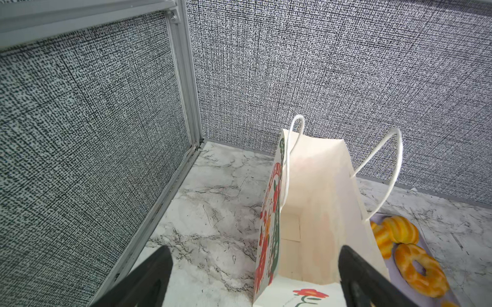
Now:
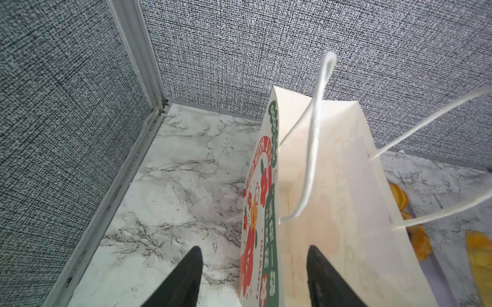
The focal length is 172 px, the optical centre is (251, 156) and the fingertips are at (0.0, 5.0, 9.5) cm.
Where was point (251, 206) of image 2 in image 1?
[266, 220]
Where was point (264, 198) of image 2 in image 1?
[275, 208]
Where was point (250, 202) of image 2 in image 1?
[265, 218]
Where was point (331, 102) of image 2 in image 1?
[325, 140]
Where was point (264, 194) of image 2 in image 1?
[275, 204]
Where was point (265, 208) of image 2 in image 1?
[275, 215]
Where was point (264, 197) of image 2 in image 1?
[275, 207]
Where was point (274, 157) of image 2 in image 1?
[281, 174]
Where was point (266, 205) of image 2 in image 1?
[276, 213]
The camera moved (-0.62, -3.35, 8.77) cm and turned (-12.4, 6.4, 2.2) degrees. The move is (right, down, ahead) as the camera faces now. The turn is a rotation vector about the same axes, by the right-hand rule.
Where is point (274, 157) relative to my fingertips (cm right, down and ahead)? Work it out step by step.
Same point in image 1: (281, 174)
Lens distortion: small, but non-square pixels can throw off triangulation
Estimated depth ≈ 15.9 cm
Right of the camera = (x - centre x) × depth / focal length = (274 - 251) × 15.9 / 172 = 2.1 cm
Down from the camera = (y - centre y) × depth / focal length = (157 - 156) × 15.9 / 172 = 0.1 cm
Offset = (right, down, depth) - fingertips = (2.1, 0.1, 15.9) - (0.0, 5.0, 9.5) = (2.1, -4.9, 6.4) cm
Would the fingertips close on that exact spot? no
